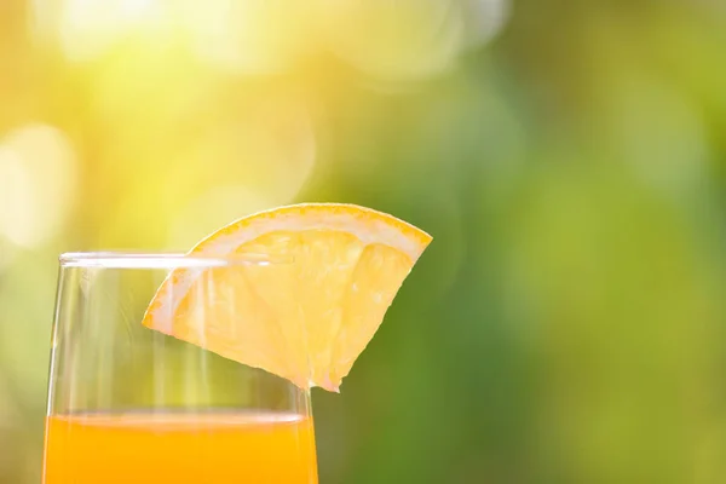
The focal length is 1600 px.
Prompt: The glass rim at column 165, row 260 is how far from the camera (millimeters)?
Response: ~344 mm

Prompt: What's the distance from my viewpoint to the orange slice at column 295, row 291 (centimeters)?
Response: ~37.2 cm

